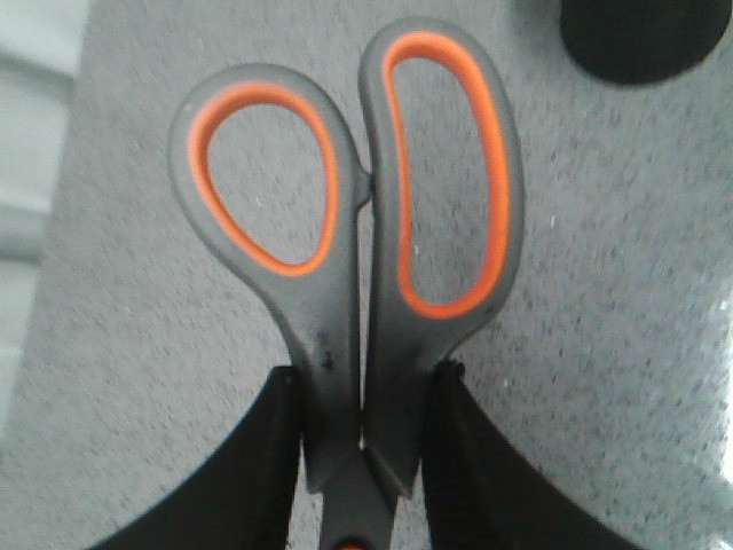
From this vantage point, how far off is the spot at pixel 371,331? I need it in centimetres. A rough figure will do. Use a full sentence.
The spot at pixel 371,331 sits 11 centimeters from the camera.
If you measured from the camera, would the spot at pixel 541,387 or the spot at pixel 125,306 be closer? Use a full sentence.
From the camera's viewpoint, the closer of the spot at pixel 541,387 and the spot at pixel 125,306 is the spot at pixel 541,387.
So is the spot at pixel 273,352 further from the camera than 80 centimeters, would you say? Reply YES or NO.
NO
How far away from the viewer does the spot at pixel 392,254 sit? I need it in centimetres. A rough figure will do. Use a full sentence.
In this image, the depth of the spot at pixel 392,254 is roughly 11 centimeters.
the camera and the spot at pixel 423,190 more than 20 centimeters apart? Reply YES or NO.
YES
